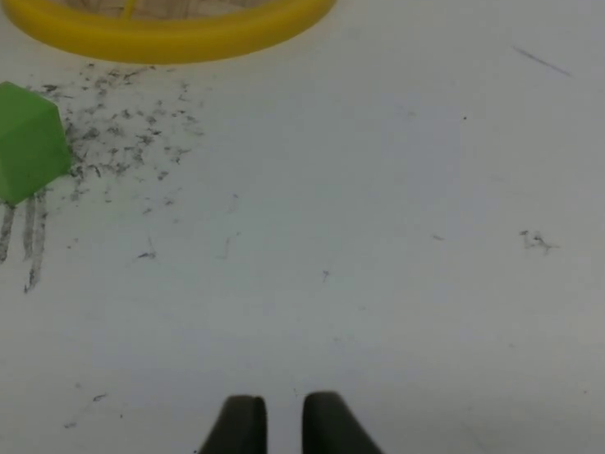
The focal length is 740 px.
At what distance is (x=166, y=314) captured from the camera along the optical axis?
275 millimetres

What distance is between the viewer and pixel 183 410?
0.799 ft

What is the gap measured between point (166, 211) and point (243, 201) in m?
0.035

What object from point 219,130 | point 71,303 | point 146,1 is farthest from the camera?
point 146,1

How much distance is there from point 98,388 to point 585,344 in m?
0.173

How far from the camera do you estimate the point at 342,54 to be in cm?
43.5

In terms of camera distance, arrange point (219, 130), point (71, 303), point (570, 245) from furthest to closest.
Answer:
point (219, 130) → point (570, 245) → point (71, 303)

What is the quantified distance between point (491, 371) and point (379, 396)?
4.1 cm

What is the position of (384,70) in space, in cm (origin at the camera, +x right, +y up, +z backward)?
(4.5, 8.7, -42.4)

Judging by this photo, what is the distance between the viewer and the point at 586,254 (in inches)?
12.32

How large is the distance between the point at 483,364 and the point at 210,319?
9.9cm

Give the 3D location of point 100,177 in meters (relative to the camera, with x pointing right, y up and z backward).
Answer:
(-0.093, 0.023, -0.337)

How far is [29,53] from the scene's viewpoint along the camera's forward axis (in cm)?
42.1

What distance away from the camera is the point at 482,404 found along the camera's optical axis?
25.3cm

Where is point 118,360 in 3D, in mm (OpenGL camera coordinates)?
(-65, -47, -257)

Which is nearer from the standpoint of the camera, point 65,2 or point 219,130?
point 219,130

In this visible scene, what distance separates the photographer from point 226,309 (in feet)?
0.917

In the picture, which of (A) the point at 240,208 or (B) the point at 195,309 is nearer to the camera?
(B) the point at 195,309

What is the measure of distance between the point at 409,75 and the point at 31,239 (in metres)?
0.226

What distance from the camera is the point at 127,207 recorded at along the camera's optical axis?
32.2cm

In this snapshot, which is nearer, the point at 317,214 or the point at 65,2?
the point at 317,214

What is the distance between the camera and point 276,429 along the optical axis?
0.786 feet
